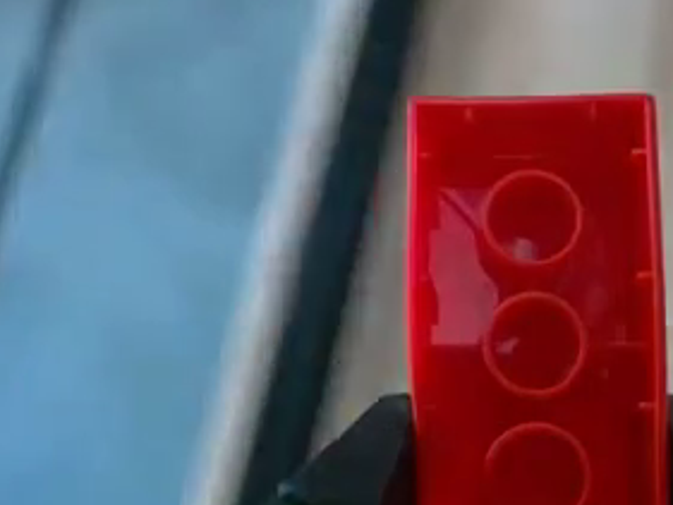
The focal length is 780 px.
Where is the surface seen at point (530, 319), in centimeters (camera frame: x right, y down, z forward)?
(2.4, 0.8, 9.3)

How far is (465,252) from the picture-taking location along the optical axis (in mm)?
97

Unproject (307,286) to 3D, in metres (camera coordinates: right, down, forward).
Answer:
(-0.009, 0.012, 0.269)

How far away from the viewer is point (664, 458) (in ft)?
0.28

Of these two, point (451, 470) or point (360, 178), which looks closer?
point (451, 470)

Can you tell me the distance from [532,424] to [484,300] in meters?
0.02

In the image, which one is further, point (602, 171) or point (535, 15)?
point (535, 15)

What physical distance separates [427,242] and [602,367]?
0.03 m

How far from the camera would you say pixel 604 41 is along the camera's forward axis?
0.839 feet

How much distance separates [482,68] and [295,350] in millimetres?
118

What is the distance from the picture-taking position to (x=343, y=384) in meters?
0.27

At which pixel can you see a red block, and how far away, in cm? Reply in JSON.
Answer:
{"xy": [540, 405], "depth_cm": 9.0}

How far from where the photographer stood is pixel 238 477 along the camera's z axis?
0.843ft

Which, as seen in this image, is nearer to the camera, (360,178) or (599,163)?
(599,163)

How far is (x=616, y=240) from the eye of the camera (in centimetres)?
9.3

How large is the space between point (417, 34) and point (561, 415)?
0.23 metres

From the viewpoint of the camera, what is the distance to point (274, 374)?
0.26 metres

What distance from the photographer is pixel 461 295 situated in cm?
9.5
